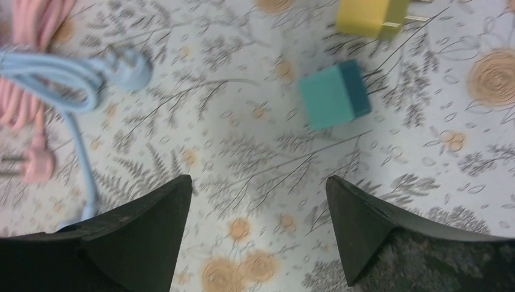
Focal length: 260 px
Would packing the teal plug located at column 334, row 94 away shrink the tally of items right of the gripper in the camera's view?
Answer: yes
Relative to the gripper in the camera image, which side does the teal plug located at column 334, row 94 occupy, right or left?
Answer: right
